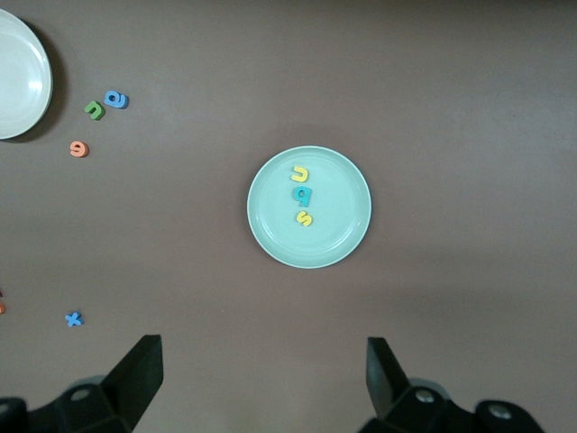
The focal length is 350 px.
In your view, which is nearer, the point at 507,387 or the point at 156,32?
the point at 156,32

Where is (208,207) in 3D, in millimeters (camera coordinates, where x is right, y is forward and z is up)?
(-139, 591, 18)

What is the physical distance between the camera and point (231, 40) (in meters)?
0.546

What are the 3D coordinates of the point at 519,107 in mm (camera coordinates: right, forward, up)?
(362, 546, 174)

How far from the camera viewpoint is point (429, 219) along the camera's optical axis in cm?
58.0

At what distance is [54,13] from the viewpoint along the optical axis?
0.549 m

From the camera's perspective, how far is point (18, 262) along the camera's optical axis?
62.0 cm

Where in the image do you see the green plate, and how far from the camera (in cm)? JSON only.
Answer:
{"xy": [343, 209], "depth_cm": 57.7}

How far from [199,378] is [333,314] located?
0.908ft

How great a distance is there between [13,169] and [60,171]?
82 millimetres

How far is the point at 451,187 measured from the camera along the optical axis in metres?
0.570

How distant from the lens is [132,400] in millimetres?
121

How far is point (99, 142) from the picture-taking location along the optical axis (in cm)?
58.0

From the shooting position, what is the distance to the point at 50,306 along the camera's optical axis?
0.632m

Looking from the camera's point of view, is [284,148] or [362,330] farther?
[362,330]

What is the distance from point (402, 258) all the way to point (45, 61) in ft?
2.139

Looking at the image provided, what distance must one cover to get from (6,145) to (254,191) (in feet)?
1.417
